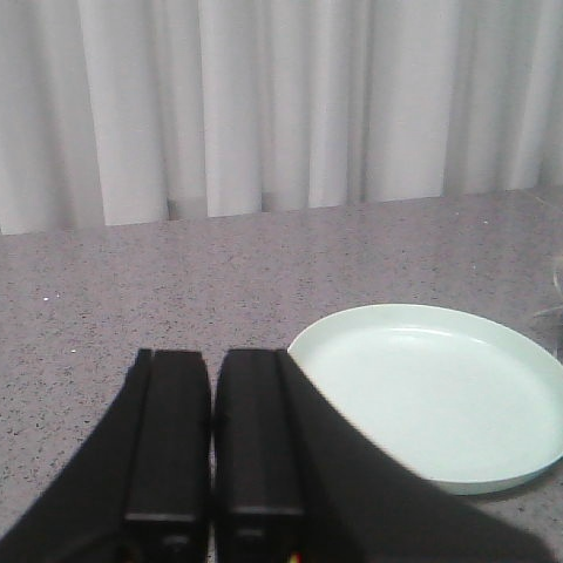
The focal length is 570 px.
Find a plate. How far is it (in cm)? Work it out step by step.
Position in the image: (455, 393)
Endpoints: (339, 312), (552, 462)
Apparent size = √((552 − 339)² + (462 − 312)²) = 261 px
Physical size ≈ 18.1 cm
Distance = focal length × physical size ÷ apparent size = 570 × 18.1 ÷ 261 = 39.5 cm
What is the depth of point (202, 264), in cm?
61.5
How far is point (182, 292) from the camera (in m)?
0.561
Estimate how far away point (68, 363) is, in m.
0.466
